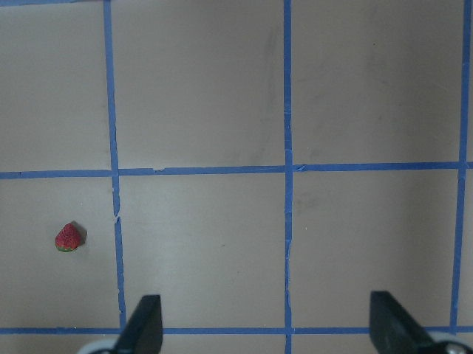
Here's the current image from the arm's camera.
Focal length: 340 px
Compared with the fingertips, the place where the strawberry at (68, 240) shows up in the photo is higher.
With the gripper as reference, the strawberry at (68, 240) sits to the left.
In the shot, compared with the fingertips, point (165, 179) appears higher.
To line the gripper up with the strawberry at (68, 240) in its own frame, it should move 24.6 centimetres left and 5.9 centimetres down.
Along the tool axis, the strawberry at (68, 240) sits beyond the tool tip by 30.1 centimetres.
